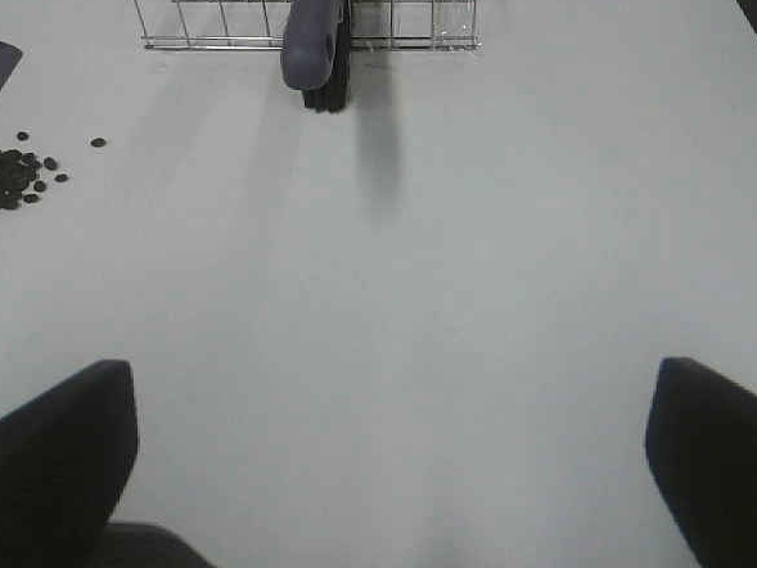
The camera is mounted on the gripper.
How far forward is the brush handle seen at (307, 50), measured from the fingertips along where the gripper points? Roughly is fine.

26 cm.

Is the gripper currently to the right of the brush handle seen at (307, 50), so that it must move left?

Yes.

